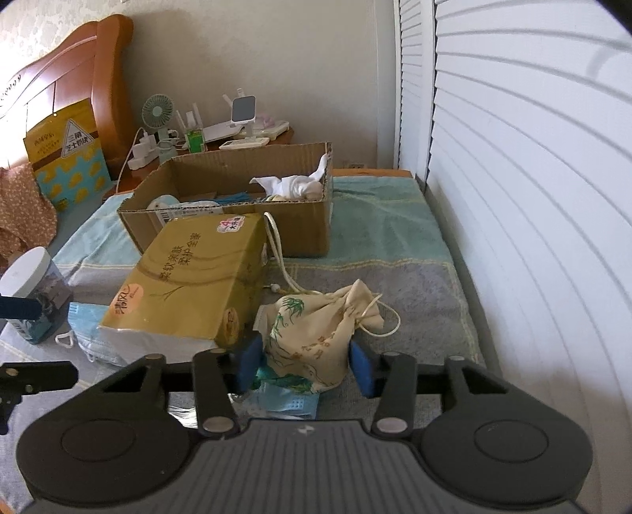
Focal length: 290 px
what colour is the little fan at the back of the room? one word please green
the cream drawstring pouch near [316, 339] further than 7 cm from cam Yes.
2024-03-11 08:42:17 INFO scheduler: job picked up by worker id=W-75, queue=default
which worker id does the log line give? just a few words worker id W-75
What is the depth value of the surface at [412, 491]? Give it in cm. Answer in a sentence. From the lens, the surface at [412, 491] is about 3.7 cm away.
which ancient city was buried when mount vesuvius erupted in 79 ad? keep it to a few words pompeii, in roman italy
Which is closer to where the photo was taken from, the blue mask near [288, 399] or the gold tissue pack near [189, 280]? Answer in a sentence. Comparing how far the blue mask near [288, 399] and the gold tissue pack near [189, 280] are from the camera, the nearer is the blue mask.
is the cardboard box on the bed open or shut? the cardboard box is open at the top.
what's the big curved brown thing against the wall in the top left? it's the wooden headboard of a bed.
